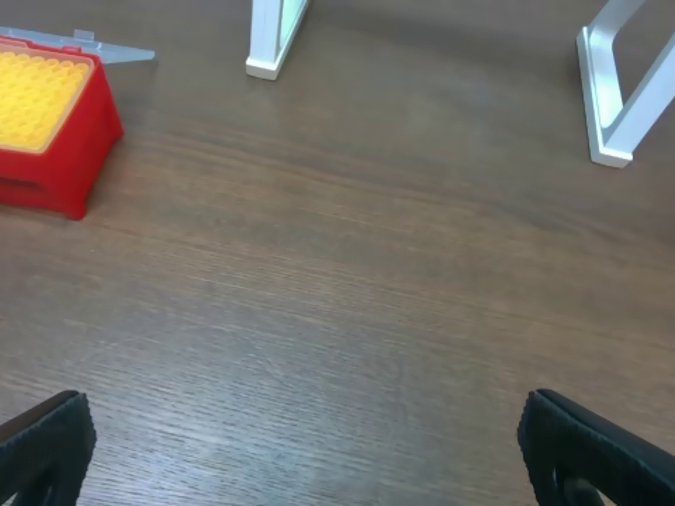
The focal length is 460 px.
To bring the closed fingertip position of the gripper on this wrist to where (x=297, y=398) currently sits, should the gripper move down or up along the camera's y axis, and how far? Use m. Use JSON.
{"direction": "down", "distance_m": 0.049}

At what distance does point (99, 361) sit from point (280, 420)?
0.10 m

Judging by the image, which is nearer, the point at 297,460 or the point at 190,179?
the point at 297,460

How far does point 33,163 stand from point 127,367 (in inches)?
4.81

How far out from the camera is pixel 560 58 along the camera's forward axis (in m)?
0.45

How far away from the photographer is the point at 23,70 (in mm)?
262

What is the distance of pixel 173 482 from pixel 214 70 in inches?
11.95

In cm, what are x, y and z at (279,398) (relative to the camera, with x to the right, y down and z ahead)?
(-3.2, 8.0, 25.0)

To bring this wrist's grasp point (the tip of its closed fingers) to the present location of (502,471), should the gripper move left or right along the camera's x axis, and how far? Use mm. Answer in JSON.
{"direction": "right", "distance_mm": 95}

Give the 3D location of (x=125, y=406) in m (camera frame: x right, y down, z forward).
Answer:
(-0.112, 0.081, 0.234)

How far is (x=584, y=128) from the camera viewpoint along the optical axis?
0.40m

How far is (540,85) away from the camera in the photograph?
42.4cm

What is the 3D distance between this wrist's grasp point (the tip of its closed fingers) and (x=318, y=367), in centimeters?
16.7

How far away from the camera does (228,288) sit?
0.28 metres

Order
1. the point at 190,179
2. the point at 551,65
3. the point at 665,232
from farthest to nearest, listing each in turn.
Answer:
the point at 551,65 > the point at 665,232 > the point at 190,179

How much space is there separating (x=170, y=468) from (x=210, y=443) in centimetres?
2.2

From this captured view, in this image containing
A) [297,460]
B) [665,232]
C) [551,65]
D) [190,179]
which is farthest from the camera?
[551,65]

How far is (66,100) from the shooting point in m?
0.26

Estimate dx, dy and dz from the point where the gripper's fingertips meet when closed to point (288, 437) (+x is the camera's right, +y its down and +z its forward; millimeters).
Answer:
(-19, 66, 142)

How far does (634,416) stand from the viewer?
27.9cm

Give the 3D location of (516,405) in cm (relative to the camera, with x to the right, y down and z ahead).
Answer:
(10.2, 8.8, 27.1)

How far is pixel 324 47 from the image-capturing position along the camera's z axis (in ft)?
1.33

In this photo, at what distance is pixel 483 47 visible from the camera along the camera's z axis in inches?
17.29

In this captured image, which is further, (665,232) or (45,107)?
(665,232)

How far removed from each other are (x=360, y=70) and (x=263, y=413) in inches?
11.53

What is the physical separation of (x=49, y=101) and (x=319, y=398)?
0.751ft

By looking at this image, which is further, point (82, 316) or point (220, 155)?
point (220, 155)
